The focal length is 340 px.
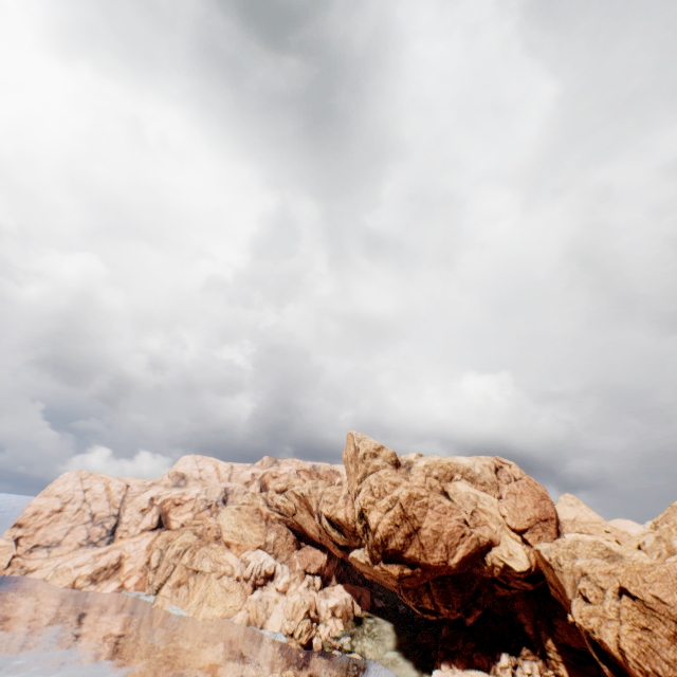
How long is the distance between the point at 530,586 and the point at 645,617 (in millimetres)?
30123

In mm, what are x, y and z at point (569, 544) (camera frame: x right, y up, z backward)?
(36872, -32822, -54000)

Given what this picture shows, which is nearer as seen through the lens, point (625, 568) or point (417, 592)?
point (625, 568)

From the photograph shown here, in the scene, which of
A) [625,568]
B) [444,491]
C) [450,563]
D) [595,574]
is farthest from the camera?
[444,491]

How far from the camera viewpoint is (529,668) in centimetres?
6369

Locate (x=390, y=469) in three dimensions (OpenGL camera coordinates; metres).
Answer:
(11.50, -28.70, -74.38)

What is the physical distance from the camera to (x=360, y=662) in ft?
226

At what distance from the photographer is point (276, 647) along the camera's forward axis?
70125mm

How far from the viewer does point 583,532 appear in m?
75.1

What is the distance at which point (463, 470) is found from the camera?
3041 inches

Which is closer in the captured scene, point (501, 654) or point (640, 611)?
point (640, 611)

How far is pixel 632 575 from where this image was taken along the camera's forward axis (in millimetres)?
40188

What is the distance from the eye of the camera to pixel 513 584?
211ft

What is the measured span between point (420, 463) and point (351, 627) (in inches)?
1645

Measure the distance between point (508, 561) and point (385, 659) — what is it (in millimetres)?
34515

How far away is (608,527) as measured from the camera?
75.1 meters

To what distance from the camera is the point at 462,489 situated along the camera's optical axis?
72.4 m

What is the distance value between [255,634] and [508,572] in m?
56.3

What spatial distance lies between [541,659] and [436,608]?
2326cm

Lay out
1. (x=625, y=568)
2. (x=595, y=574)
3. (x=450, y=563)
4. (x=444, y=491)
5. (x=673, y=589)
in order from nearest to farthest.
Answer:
(x=673, y=589)
(x=625, y=568)
(x=595, y=574)
(x=450, y=563)
(x=444, y=491)

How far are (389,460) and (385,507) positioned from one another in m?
12.6

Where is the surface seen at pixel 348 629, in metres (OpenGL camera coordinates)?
(2.32, -67.42, -78.31)
